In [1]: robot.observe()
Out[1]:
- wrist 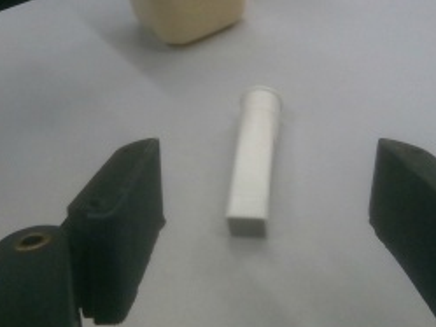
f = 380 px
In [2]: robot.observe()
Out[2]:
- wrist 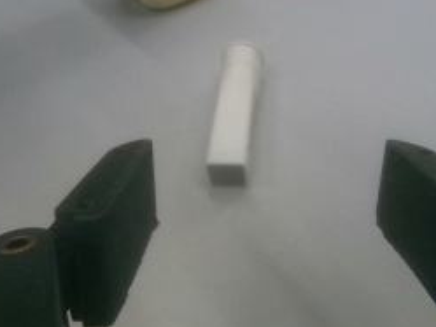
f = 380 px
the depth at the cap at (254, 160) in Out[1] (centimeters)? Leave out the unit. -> 19.1
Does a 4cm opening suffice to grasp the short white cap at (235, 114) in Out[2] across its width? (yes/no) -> yes
